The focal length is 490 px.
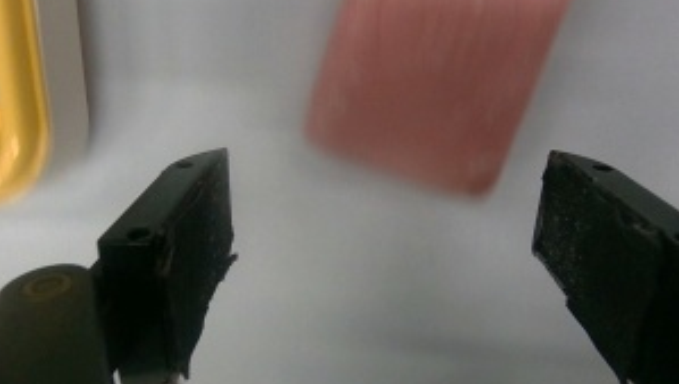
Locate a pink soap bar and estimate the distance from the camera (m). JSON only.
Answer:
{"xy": [450, 32], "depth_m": 0.114}

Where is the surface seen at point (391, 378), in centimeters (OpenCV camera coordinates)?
(1.8, 6.3, 17.2)

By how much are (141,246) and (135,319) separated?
1.2 centimetres

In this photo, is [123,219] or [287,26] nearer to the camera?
[123,219]

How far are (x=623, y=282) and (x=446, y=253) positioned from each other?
0.271ft

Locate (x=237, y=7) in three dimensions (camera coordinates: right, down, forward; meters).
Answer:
(-0.030, -0.055, 0.143)

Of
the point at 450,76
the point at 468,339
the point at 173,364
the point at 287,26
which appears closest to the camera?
the point at 173,364

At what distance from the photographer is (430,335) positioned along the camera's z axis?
16.7cm

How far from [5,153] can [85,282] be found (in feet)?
0.26

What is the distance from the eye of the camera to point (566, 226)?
0.09 m

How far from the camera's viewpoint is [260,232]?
16.2cm

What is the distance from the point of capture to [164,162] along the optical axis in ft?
0.52

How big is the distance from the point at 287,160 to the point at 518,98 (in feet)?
0.23

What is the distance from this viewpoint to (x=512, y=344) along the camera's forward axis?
16.5cm

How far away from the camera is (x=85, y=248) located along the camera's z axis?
0.549 ft

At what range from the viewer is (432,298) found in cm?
16.3

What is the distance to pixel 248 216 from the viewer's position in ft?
0.53

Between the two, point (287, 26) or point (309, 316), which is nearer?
point (287, 26)
